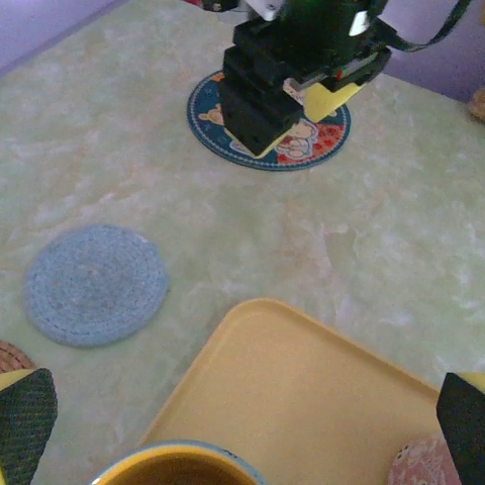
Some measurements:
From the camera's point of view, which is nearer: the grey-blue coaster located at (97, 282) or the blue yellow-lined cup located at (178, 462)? blue yellow-lined cup
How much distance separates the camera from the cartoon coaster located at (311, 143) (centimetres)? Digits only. 41.8
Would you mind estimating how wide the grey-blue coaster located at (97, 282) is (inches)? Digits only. 4.2
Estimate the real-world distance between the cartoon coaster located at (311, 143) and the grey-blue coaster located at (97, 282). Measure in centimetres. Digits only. 25.5
